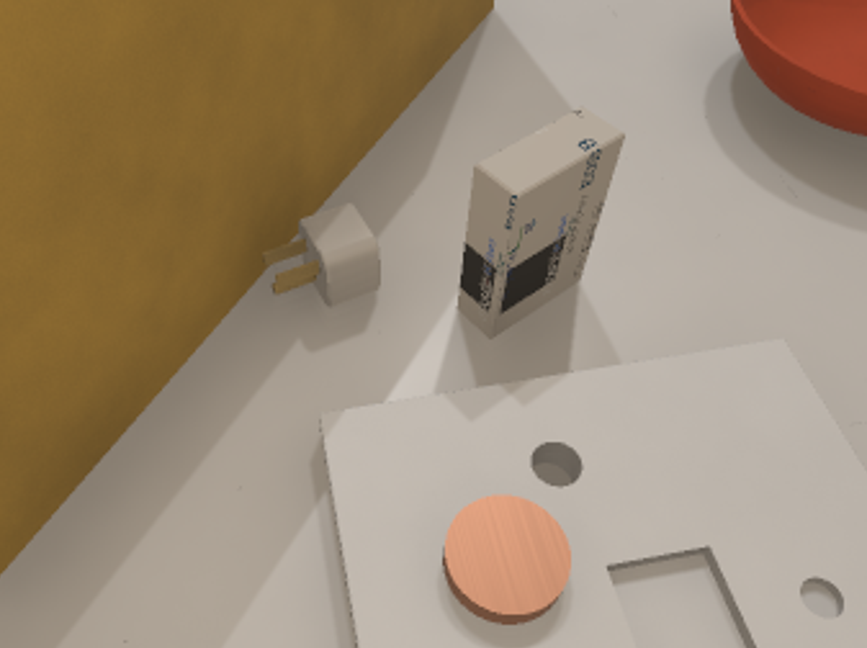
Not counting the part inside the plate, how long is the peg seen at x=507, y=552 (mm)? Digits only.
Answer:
9
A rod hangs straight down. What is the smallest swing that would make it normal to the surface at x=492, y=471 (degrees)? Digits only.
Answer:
0
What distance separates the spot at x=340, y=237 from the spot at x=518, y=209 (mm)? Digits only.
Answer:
74
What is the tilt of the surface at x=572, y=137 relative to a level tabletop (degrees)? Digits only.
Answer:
0
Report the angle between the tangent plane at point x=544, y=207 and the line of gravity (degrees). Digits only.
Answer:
0
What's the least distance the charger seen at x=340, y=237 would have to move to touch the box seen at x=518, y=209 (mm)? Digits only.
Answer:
31
